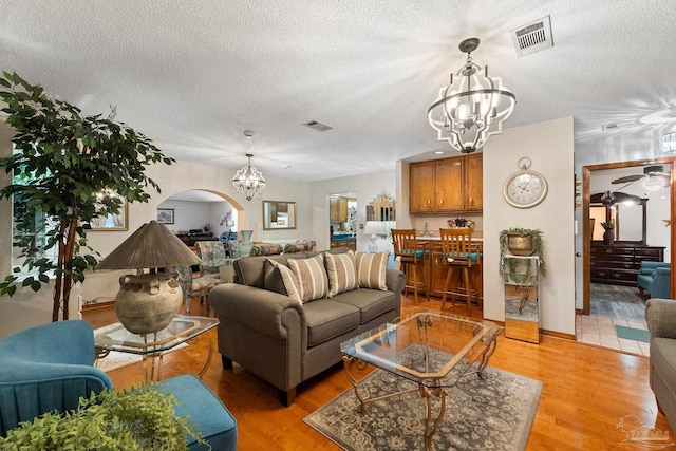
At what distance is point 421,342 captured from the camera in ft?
7.47

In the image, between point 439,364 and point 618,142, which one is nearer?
point 439,364

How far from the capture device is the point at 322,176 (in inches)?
274

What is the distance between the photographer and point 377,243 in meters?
6.42

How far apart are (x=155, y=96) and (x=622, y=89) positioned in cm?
401

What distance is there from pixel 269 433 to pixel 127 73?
107 inches

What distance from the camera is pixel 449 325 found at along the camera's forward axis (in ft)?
8.01

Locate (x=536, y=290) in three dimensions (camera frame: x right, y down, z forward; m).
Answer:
(2.14, 0.71, 3.07)

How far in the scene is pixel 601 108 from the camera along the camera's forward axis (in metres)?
2.75

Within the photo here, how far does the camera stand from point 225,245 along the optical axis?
5.32m

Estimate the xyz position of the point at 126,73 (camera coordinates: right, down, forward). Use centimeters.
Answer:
(-160, -115, 214)

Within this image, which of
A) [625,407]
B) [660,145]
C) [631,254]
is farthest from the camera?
[631,254]

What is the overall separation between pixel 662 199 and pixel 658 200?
0.06m

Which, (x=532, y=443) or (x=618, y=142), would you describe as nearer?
(x=532, y=443)

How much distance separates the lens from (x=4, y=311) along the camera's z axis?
6.55 ft

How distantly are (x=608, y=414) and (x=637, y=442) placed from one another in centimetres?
23

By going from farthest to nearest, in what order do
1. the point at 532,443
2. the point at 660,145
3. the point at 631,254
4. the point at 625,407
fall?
1. the point at 631,254
2. the point at 660,145
3. the point at 625,407
4. the point at 532,443

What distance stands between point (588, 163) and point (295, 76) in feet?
13.2

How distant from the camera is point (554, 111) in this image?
2.84 metres

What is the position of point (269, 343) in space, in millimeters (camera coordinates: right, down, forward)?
(-486, 844, 2023)

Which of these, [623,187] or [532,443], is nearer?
[532,443]

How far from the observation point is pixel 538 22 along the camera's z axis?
1607 millimetres

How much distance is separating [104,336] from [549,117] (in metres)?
4.30
